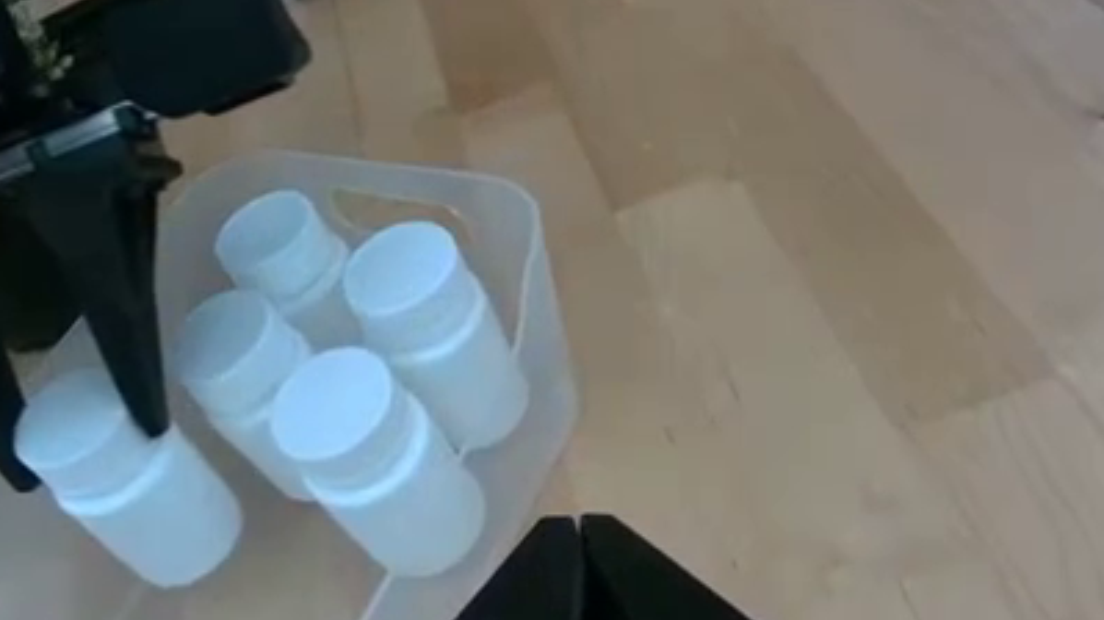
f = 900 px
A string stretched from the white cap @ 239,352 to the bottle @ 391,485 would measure 6.3 centimetres.
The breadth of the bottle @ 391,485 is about 3.8 centimetres.
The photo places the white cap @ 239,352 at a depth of 26.3 centimetres.
